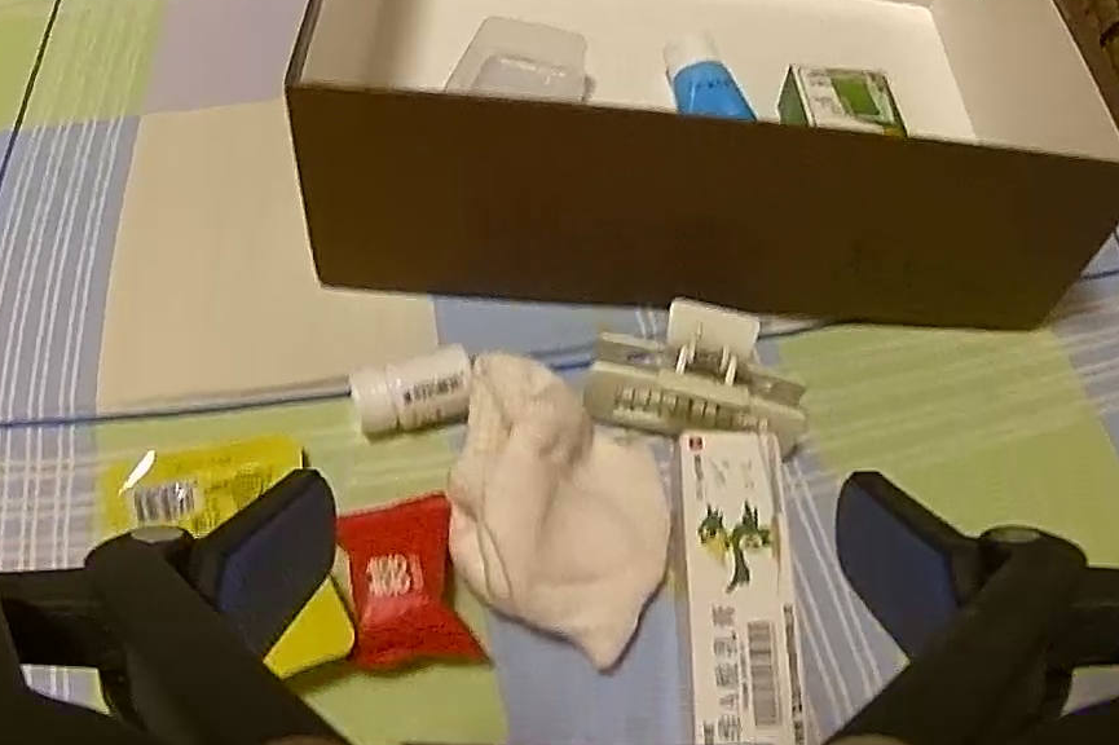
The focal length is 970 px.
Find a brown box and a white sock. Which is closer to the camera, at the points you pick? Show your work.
Brown box: at (705, 236), depth ≈ 37.7 cm
White sock: at (556, 533), depth ≈ 31.6 cm
Compare the depths: 31.6 < 37.7
Answer: white sock
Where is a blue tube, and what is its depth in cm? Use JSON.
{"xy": [708, 80], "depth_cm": 47.8}
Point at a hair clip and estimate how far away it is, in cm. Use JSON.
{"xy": [695, 387], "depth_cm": 35.3}
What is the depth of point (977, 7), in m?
0.515
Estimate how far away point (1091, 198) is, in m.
0.358
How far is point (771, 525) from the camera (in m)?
0.337
